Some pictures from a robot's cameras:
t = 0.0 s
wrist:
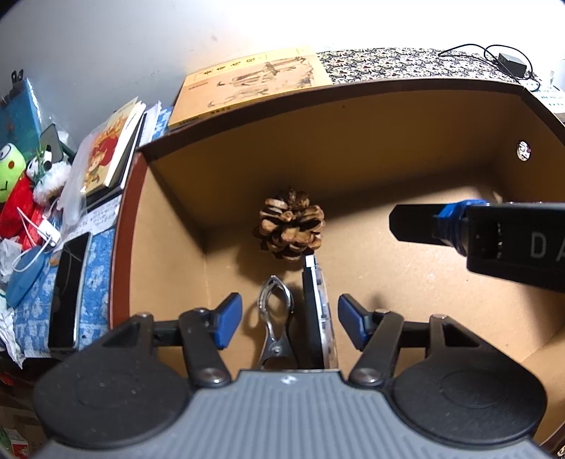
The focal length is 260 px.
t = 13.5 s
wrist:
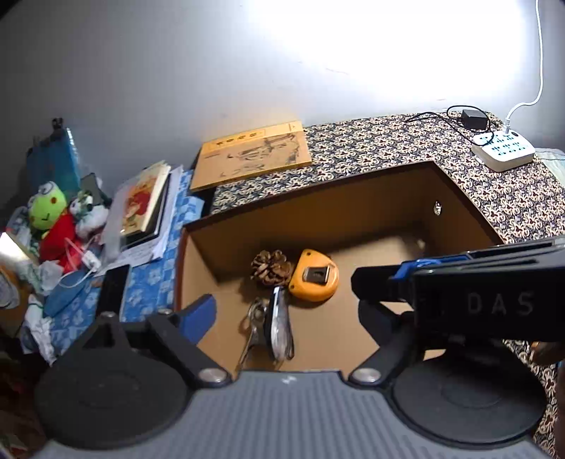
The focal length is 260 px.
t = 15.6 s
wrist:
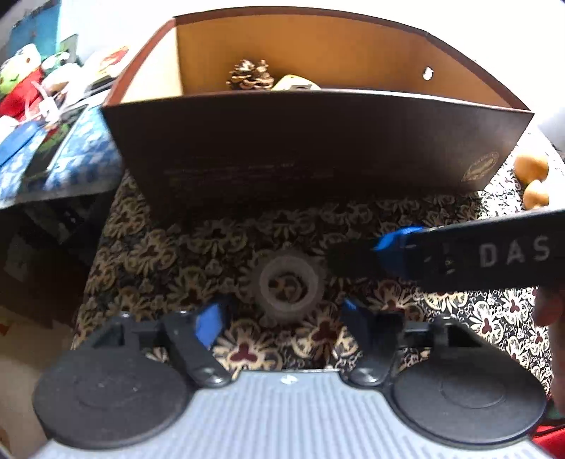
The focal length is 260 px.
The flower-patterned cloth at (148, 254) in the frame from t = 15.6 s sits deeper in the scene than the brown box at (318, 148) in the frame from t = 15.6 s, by 0.035 metres.
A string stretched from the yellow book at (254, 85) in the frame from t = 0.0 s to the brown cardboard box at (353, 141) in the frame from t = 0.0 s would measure 0.259 metres.
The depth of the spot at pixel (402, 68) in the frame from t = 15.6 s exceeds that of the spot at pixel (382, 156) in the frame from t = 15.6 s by 0.132 metres.
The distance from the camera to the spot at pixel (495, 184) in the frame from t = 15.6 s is 0.238 metres.
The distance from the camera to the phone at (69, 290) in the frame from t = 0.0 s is 0.241 metres.
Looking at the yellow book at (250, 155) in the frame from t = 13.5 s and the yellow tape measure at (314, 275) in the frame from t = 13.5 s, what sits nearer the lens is the yellow tape measure.
